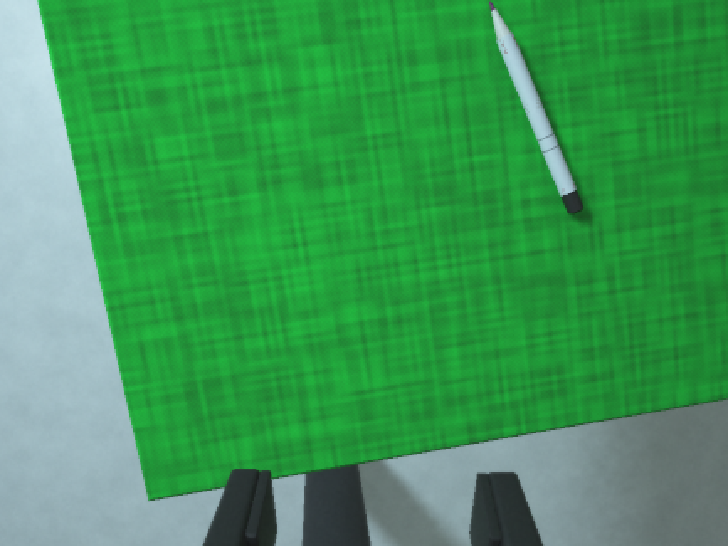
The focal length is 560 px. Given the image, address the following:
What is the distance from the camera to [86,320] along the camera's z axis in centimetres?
101.1

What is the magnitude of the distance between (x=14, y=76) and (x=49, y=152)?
13.2 cm

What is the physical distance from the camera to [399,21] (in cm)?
26.3

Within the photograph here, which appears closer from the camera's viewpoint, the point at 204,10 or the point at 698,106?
the point at 204,10

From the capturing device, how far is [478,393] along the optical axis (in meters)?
0.288

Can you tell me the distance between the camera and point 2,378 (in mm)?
1011

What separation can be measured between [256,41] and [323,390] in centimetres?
16.8

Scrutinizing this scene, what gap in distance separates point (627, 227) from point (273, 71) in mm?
189

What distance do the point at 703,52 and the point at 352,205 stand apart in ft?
0.612

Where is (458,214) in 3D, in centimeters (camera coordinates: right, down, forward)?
(4.6, -2.9, 27.6)

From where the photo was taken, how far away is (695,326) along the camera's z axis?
29.3cm

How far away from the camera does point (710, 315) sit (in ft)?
0.961

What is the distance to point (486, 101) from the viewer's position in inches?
10.65

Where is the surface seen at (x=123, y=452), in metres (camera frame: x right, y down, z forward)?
(-0.449, 0.337, 1.045)

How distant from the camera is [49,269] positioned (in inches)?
39.21
